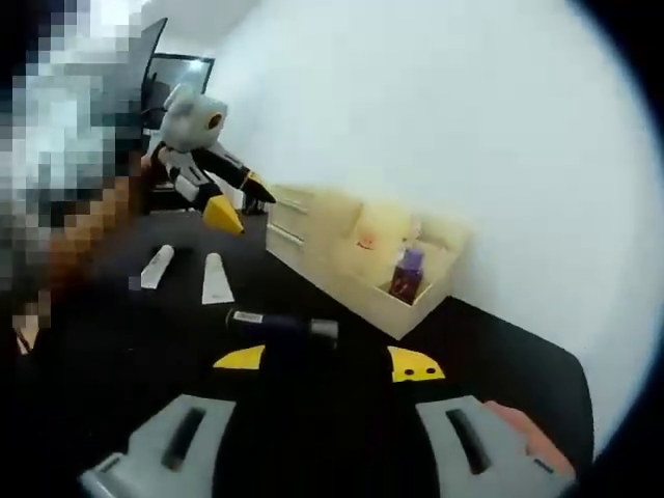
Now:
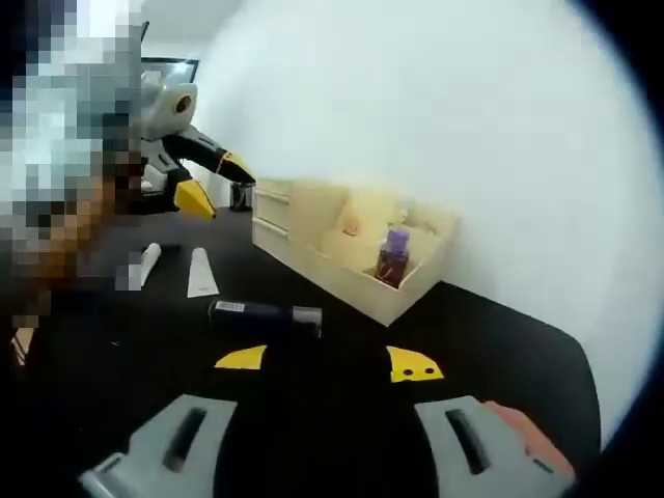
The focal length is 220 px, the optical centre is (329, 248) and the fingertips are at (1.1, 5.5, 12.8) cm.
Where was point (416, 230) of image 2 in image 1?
[430, 246]
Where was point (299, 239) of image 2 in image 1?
[313, 249]
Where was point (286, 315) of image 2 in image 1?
[304, 328]
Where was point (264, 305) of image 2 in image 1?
[282, 317]
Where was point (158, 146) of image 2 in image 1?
[188, 158]
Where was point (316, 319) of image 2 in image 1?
[333, 332]
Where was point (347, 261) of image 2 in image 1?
[361, 275]
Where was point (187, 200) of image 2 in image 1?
[217, 215]
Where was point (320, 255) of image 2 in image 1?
[334, 267]
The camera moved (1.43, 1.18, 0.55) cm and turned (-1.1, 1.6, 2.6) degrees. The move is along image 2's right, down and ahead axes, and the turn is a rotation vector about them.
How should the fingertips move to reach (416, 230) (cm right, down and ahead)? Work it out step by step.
Match in image 1: (430, 246)
Lens distortion: small
Without the rotation = (430, 246) rotated by (1.1, -1.6, -2.6) degrees = (422, 237)
Disparity in y = 237 - 230 = 7 px, too small to triangulate
Estimated depth ≈ 34.6 cm
Right of the camera ≈ 14.5 cm
Down from the camera ≈ -2.9 cm
Offset = (right, down, depth) - fingertips = (14.5, -2.9, 34.6) - (1.1, 5.5, 12.8) = (13.4, -8.4, 21.8) cm
Between the fingers? no
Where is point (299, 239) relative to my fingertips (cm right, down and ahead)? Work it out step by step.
Match in image 1: (313, 249)
Lens distortion: small
Without the rotation = (313, 249) rotated by (1.1, -1.6, -2.6) degrees = (307, 246)
Disparity in x = 307 - 299 = 8 px, too small to triangulate
Estimated depth ≈ 38.0 cm
Right of the camera = (x - centre x) * depth / focal length = (299 - 329) * 38.0 / 220 = -5.2 cm
Down from the camera = (y - centre y) * depth / focal length = (239 - 248) * 38.0 / 220 = -1.6 cm
Offset = (right, down, depth) - fingertips = (-5.2, -1.6, 38.0) - (1.1, 5.5, 12.8) = (-6.3, -7.1, 25.2) cm
Between the fingers? no
